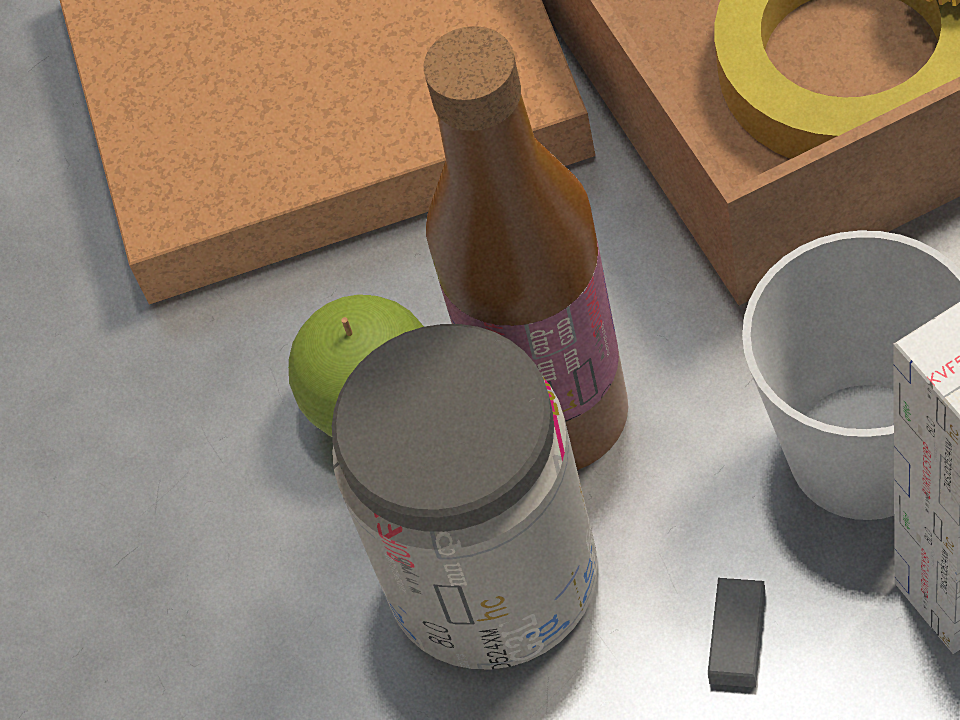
(1) Where along the depth axis is the bottle located at x=520, y=237, counting from the camera? Roughly is fine.
Solution: 84 cm
(2) Is it the cup located at x=842, y=357 or the jar located at x=465, y=495 that's farther from the camera?
Solution: the cup
(3) What's the range from the camera to the block located at x=736, y=632? Roughly is fine.
Solution: 91 cm
(4) Compute the norm of the vector from the cup located at x=842, y=357 to the block located at x=736, y=632. Roughly is fine.
Solution: 12 cm
